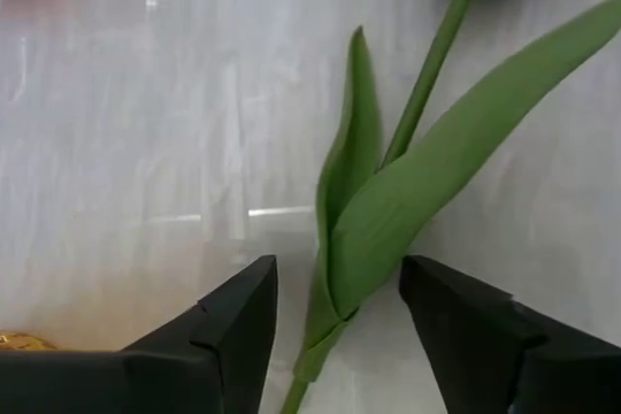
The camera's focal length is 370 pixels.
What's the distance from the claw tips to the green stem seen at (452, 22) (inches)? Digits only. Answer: 3
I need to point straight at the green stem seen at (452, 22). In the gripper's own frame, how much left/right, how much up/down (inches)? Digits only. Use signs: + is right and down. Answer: (1, -3)
